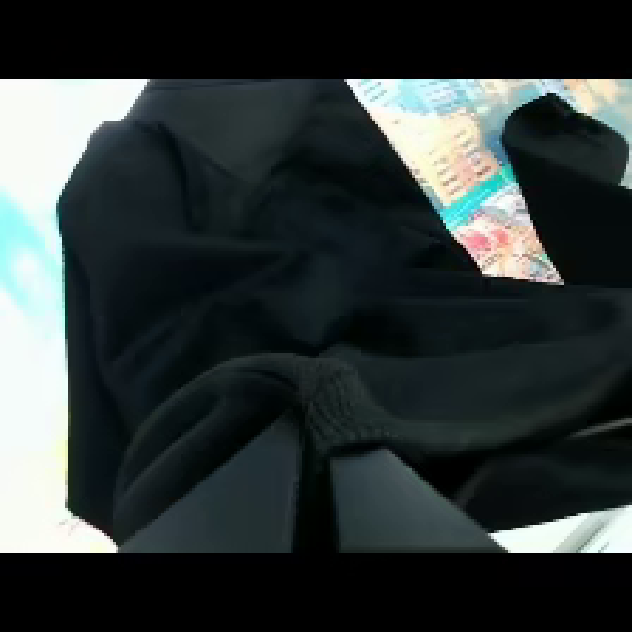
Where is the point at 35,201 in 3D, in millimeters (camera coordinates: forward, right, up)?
(503, -192, 93)

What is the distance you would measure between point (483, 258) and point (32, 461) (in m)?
0.41

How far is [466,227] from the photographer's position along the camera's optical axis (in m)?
0.61

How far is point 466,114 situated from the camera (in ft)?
2.03

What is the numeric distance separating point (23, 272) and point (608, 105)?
22.09 inches

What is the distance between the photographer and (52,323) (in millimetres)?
498

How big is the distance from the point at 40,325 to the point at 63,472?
0.11 m

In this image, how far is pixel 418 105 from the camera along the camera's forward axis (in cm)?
60.6

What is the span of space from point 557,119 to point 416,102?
0.458 feet

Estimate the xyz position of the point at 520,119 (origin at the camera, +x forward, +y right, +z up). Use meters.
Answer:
(0.627, 0.209, 0.191)

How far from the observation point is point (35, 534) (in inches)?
18.89

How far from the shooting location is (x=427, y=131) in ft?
1.99

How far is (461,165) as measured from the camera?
2.009 ft

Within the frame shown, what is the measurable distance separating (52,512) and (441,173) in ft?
1.39

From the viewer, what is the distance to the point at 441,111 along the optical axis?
0.61 metres

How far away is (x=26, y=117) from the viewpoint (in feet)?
1.66

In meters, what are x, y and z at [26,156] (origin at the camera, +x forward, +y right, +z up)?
(0.504, -0.199, 0.127)

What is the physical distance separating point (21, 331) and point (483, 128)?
0.44 metres
